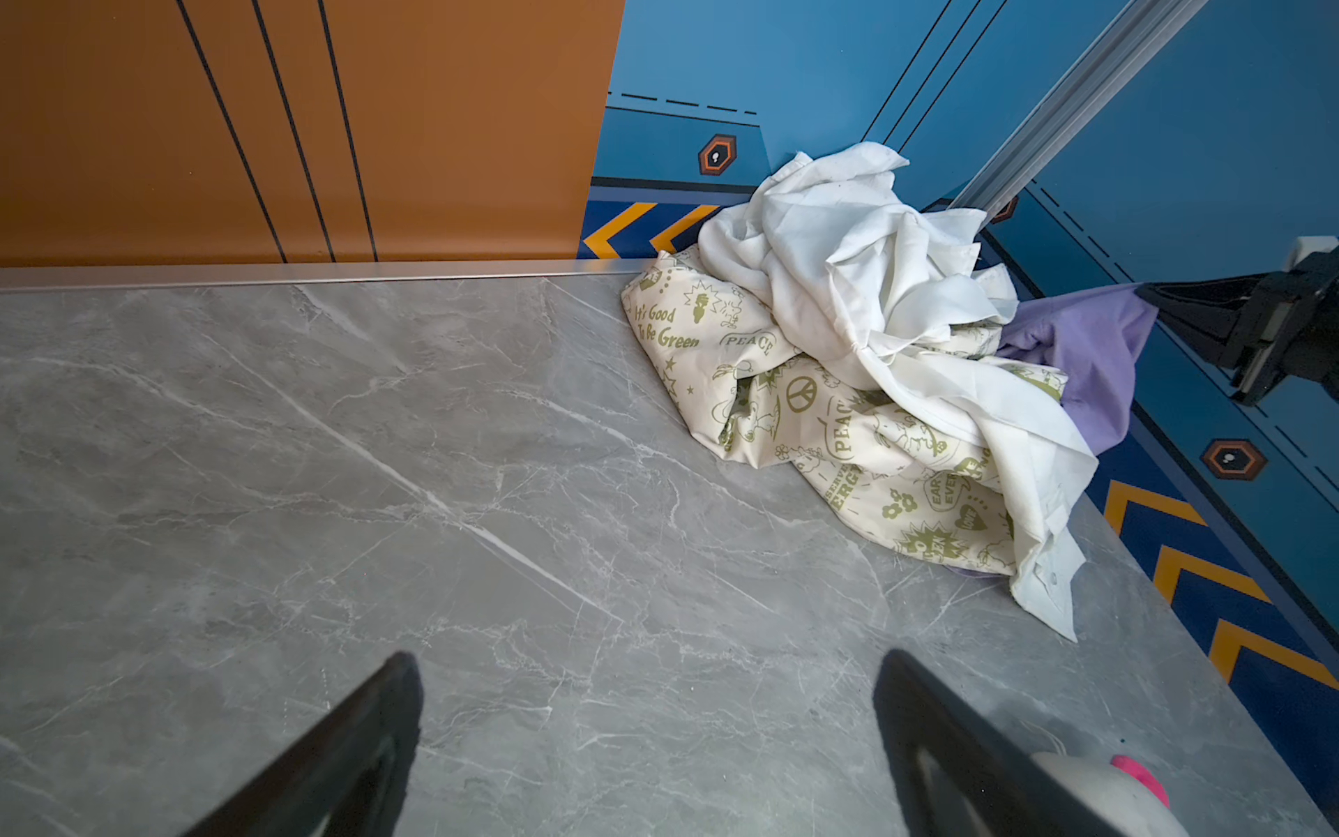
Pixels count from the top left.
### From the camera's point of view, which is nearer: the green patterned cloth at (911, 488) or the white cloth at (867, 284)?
The white cloth

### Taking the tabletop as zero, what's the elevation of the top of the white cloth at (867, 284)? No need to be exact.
7 inches

